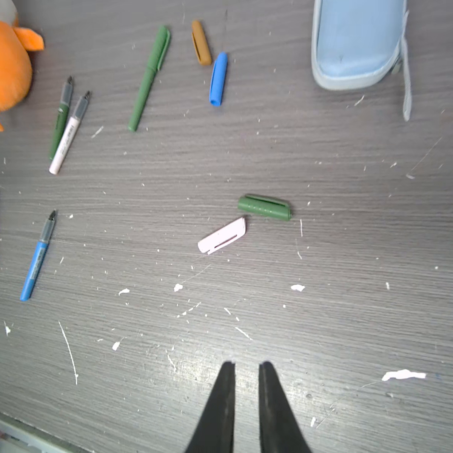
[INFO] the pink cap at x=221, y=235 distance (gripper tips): 7.5 in.
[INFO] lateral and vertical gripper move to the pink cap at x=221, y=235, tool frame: Left by 1.0 in and down by 1.7 in.
